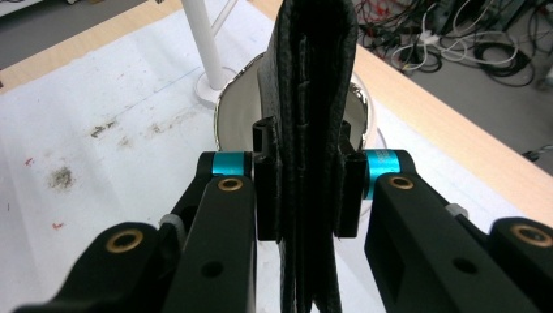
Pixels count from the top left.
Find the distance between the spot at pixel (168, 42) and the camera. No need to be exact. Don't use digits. Forty-one centimetres.
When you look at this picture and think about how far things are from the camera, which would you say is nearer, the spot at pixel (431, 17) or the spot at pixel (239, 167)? The spot at pixel (239, 167).
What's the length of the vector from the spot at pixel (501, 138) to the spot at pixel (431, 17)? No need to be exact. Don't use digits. Sixty-three centimetres.
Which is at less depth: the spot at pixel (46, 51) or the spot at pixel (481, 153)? The spot at pixel (481, 153).
